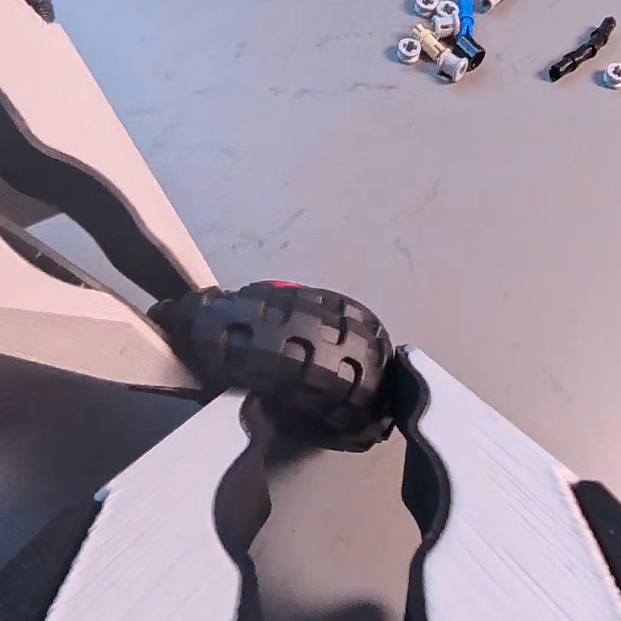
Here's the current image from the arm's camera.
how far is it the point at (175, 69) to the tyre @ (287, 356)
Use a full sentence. A straight line from the point at (175, 69) to the tyre @ (287, 356) would be 13.6 cm long.
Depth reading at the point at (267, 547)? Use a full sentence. The depth of the point at (267, 547) is 14.9 cm.
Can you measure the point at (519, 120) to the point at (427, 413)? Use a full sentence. Measured in 3D, the distance from the point at (519, 120) to the point at (427, 413) is 13.9 cm.
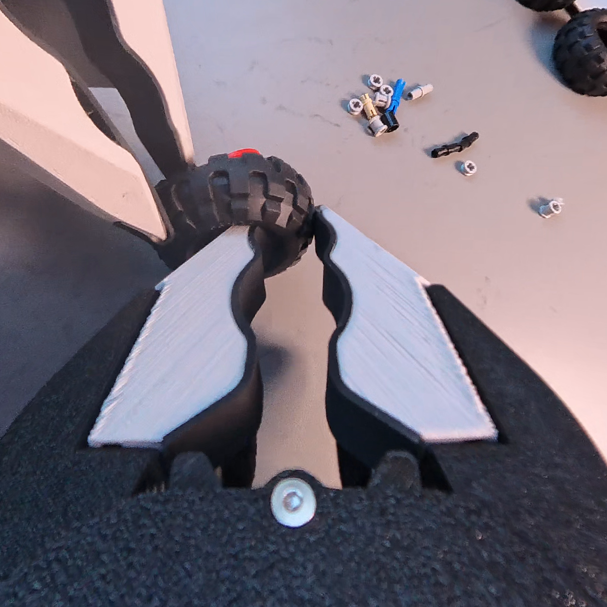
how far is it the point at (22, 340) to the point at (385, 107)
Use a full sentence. A straight line from the point at (22, 340) to the point at (385, 107) would be 18.8 cm long.
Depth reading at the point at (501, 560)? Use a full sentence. The depth of the point at (501, 560) is 5.2 cm.
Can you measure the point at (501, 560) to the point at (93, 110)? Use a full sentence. Measured in 3D, the distance from the point at (501, 560) to the point at (93, 110) is 11.3 cm.
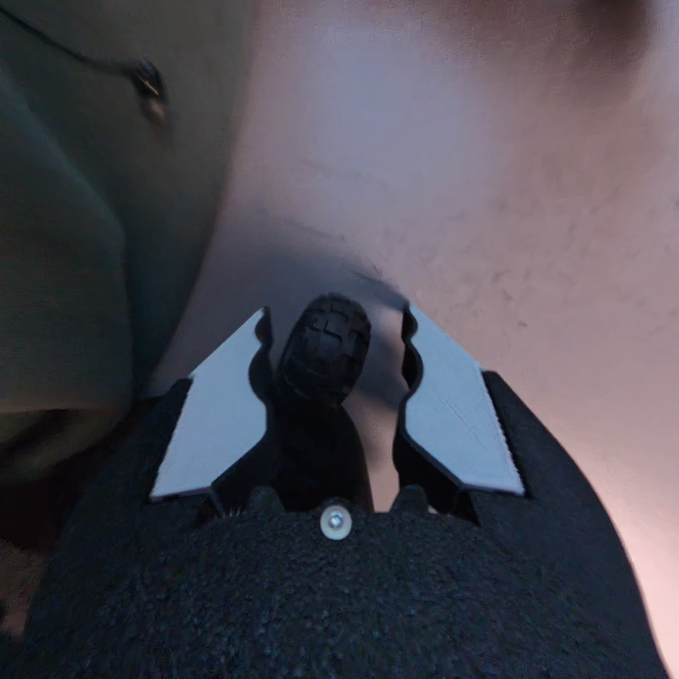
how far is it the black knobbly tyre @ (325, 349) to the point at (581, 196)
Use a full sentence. A straight line from the black knobbly tyre @ (325, 349) to the point at (581, 196) would be 14.7 cm long.
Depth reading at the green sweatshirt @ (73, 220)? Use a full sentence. The depth of the green sweatshirt @ (73, 220) is 10.6 cm.
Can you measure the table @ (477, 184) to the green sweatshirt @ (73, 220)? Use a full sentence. Measured in 3D, the distance from the table @ (477, 184) to the green sweatshirt @ (73, 220) is 17.9 cm.
